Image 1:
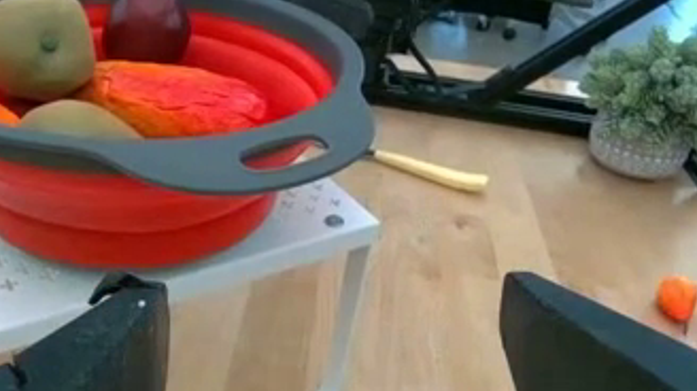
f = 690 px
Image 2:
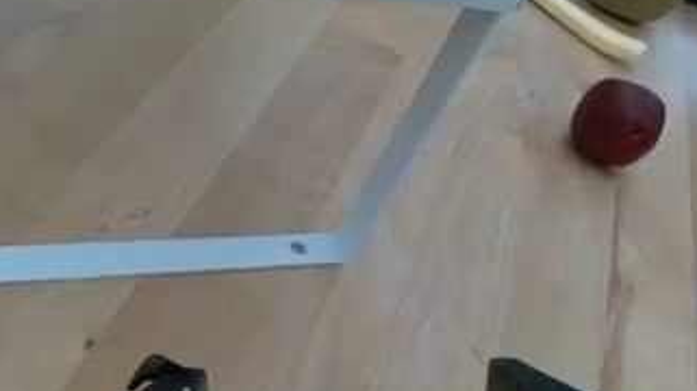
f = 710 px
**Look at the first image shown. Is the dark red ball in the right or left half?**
left

